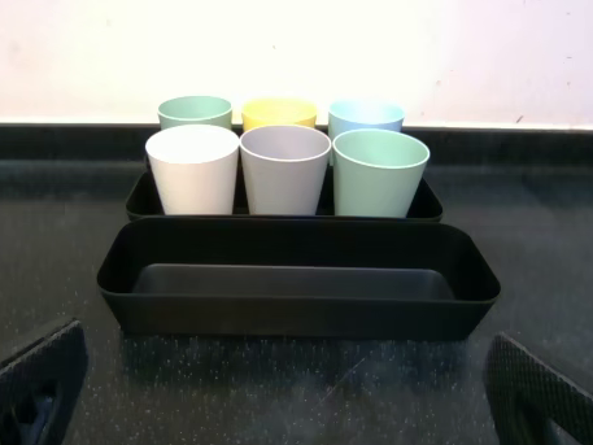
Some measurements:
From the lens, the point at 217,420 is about 237 mm away.
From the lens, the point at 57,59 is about 438 mm away.
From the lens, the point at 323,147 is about 363 mm away.
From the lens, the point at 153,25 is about 428 mm away.
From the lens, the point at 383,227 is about 330 mm away.
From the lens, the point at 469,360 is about 287 mm away.
